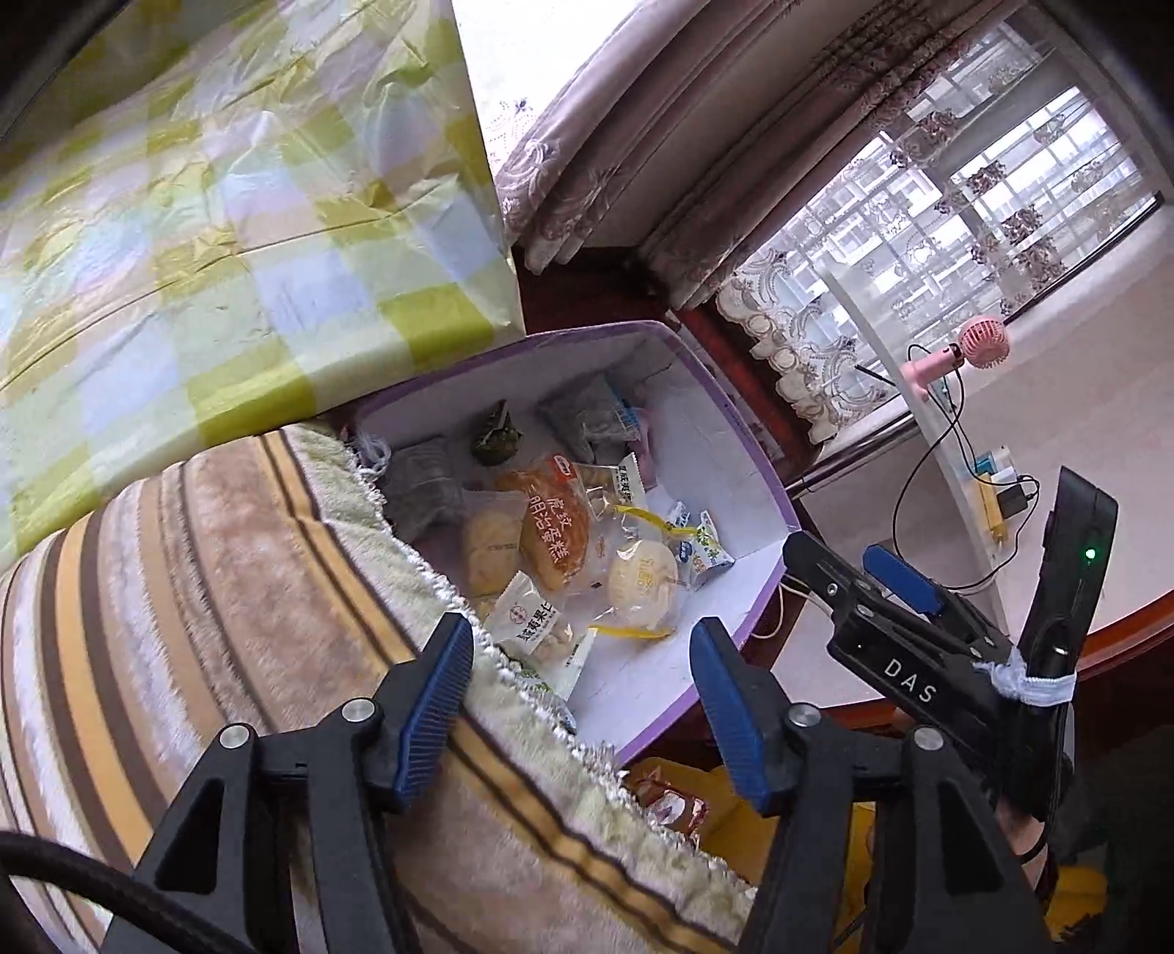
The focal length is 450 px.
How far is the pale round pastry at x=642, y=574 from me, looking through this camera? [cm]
Approximately 34.8 cm.
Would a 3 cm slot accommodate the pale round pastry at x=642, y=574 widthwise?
No
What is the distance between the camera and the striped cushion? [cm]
The depth is 9.7 cm.
